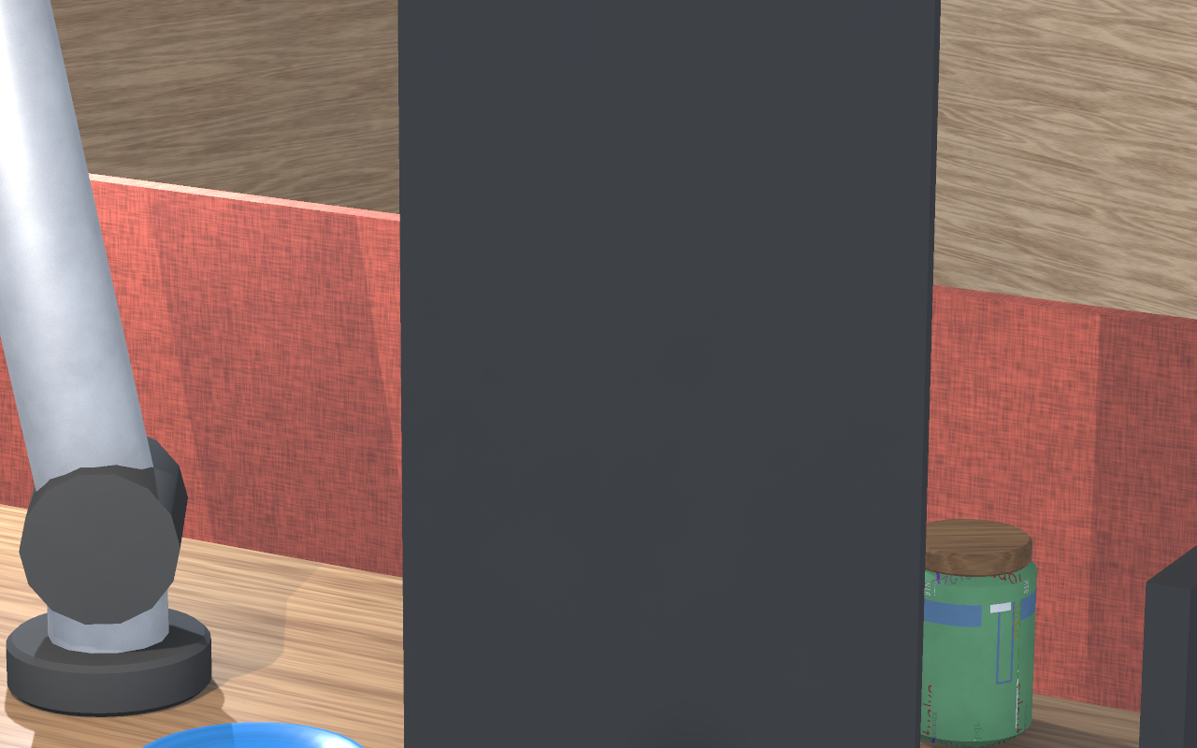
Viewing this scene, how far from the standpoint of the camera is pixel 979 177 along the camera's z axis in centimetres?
612.6

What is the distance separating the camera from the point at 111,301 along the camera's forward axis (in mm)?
2514

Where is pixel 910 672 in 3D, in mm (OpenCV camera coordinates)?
(169, 162, 2133)

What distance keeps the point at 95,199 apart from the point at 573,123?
3.704ft

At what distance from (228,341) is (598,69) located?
108.4 cm

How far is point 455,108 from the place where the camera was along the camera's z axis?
205.7 cm

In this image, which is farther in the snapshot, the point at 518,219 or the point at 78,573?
the point at 78,573

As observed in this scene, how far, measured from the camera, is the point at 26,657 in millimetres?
2542

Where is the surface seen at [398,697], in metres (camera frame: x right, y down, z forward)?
(-0.131, 0.212, 2.572)

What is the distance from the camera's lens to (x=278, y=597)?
2769mm

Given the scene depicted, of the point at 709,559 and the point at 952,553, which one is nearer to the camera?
the point at 709,559

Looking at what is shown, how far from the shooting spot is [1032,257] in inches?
238.59

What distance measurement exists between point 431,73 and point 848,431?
0.964ft

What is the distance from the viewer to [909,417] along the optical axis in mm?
2095

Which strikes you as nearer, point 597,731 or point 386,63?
point 597,731

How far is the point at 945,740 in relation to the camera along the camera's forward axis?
2.483 metres

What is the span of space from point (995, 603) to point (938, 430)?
1.159 ft
